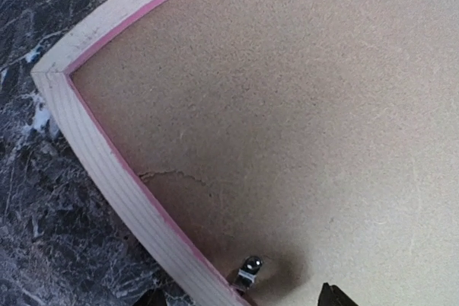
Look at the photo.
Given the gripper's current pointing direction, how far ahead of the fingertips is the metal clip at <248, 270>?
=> 0.7 in ahead.
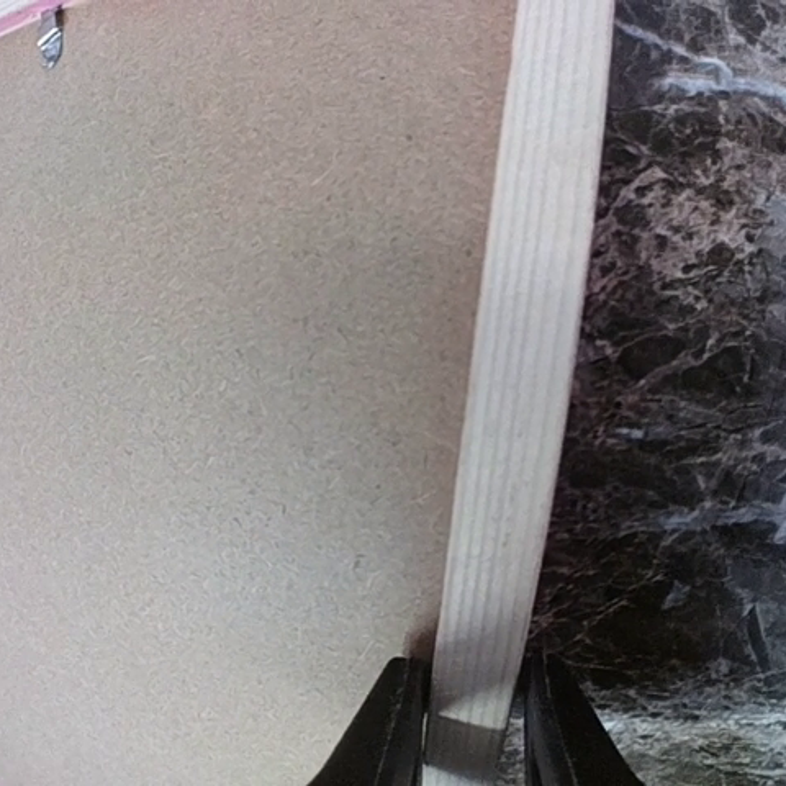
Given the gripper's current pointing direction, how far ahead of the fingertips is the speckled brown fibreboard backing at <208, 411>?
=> 1.0 in ahead.
